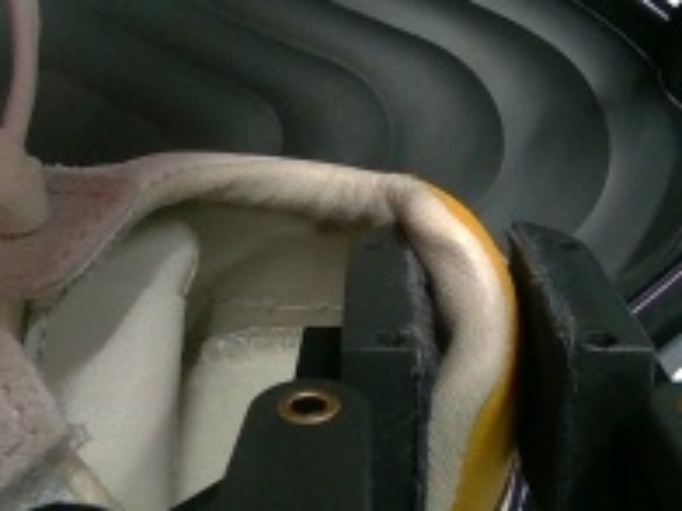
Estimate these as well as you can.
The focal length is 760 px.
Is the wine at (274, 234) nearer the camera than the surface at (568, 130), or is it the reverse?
No wine in this image.
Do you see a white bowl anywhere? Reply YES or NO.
NO.
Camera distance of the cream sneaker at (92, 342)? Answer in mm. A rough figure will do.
90
